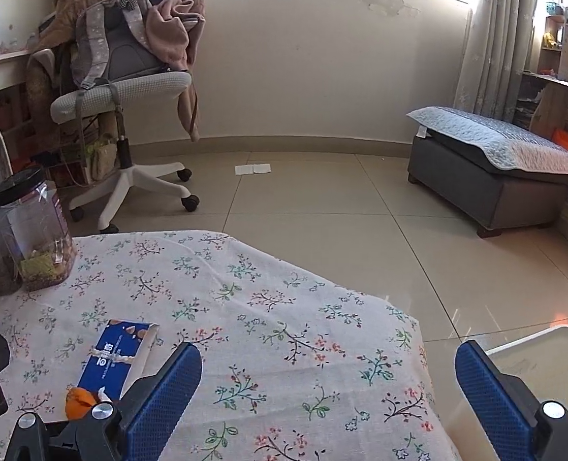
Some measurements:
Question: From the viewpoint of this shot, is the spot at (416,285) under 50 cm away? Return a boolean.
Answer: False

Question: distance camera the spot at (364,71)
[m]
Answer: Roughly 1.534 m

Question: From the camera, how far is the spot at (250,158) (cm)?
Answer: Roughly 166.0 cm

